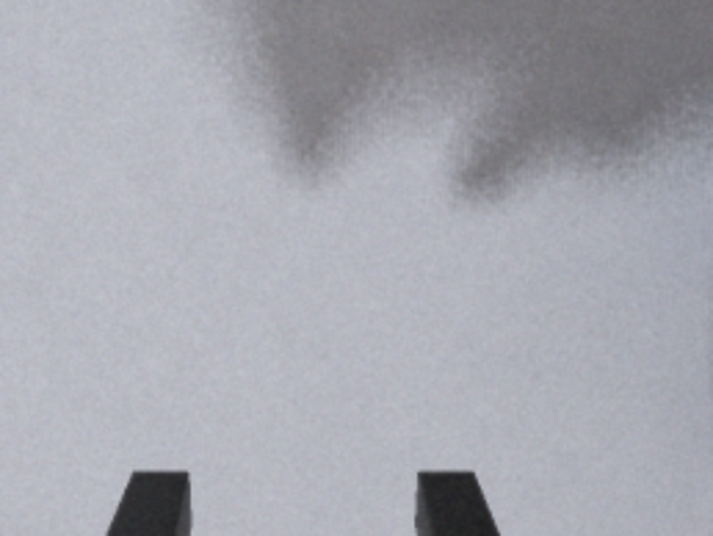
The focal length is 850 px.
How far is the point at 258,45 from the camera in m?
0.21

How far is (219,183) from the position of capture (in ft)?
0.72

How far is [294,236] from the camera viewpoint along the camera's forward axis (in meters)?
0.22

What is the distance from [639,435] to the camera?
212mm

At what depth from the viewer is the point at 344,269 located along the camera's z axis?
21.8cm
